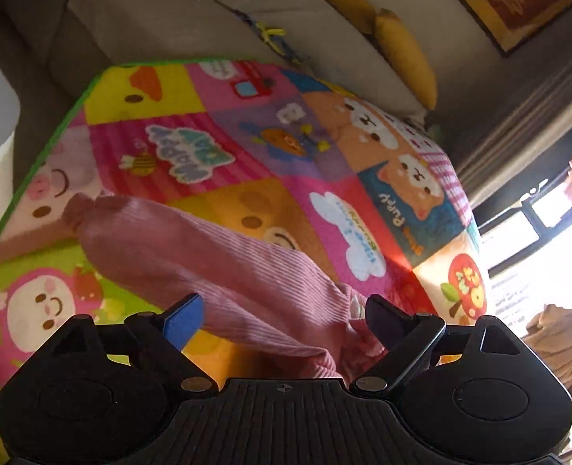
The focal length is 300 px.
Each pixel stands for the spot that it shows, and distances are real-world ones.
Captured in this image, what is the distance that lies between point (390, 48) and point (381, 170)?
2.295 feet

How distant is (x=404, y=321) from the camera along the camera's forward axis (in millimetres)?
110

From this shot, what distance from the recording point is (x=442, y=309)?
445mm

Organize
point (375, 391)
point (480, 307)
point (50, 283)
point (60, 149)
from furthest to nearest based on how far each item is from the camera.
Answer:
point (480, 307) → point (60, 149) → point (50, 283) → point (375, 391)

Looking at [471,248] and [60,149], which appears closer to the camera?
[60,149]

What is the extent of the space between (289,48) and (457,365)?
3.774 ft

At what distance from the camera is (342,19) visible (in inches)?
35.26

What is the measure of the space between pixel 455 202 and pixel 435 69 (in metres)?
0.880

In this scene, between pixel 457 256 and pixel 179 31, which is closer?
pixel 457 256

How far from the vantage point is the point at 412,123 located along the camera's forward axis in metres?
1.023

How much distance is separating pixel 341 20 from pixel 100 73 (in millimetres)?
910

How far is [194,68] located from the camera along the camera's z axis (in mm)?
481

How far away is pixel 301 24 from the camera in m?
0.933

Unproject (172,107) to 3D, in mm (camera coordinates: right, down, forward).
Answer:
(-181, -200, 422)

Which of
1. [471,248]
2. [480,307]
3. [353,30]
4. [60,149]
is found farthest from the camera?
[353,30]

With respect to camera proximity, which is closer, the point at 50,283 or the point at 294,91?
the point at 50,283

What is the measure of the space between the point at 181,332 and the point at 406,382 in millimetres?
85

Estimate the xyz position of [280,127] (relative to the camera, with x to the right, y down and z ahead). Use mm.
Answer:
(-9, -186, 504)

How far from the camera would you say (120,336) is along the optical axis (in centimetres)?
8.4

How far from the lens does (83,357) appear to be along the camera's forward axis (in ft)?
0.200

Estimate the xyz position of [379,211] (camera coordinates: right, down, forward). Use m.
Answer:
(0.160, -0.036, 0.492)

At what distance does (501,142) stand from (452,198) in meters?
0.562

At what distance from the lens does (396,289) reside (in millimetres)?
435
